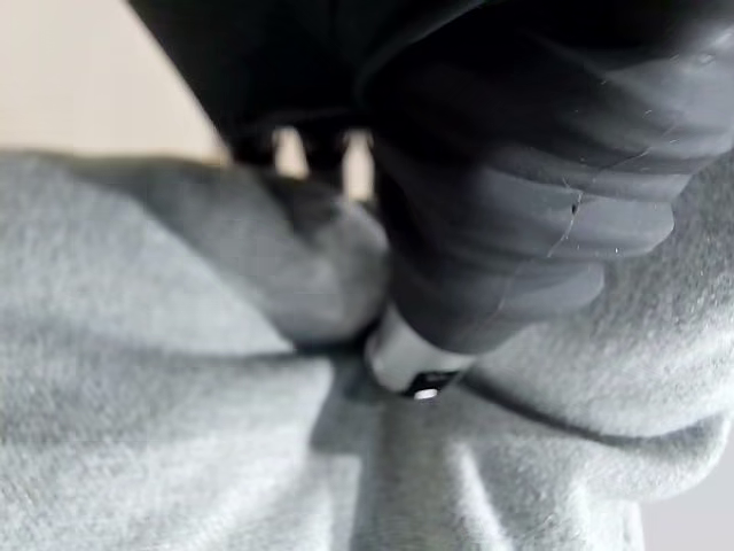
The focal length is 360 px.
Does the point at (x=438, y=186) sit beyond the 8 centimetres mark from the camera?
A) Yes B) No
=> B
